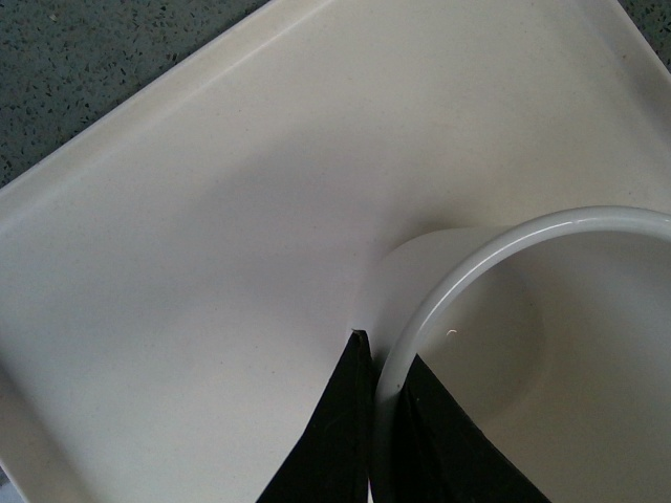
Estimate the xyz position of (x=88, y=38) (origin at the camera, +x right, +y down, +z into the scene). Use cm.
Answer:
(-10.7, -9.5, 18.0)

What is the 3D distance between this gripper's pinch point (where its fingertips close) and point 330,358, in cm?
7.3

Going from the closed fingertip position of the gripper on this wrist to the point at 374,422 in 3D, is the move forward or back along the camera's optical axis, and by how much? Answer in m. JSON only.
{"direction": "back", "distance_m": 0.023}

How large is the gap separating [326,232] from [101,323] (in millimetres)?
101

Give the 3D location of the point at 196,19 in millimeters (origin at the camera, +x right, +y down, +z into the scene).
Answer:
(-60, -103, 179)

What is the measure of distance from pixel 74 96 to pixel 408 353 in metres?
0.183

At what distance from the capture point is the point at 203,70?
0.178 meters

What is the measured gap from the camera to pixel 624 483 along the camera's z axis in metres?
0.117

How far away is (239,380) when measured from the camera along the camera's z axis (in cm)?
17.2

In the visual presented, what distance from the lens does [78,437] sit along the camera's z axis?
0.171 metres

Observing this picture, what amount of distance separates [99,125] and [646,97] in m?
0.230

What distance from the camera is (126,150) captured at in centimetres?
17.6

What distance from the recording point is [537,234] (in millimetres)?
76

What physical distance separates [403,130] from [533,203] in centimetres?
6.2

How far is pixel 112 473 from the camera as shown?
170mm

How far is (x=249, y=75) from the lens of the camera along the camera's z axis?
17.8cm

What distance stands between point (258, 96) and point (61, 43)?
0.295 ft

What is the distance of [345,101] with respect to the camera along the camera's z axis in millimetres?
177

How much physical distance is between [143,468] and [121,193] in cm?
11.5

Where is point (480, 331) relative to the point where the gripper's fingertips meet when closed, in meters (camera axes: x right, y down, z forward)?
(0.049, 0.008, 0.064)

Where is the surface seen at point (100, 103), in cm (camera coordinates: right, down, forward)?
(-10.1, -6.7, 17.8)

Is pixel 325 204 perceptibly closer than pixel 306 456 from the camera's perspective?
No

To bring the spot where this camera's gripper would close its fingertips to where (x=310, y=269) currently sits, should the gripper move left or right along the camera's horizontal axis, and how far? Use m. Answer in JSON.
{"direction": "left", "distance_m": 0.019}
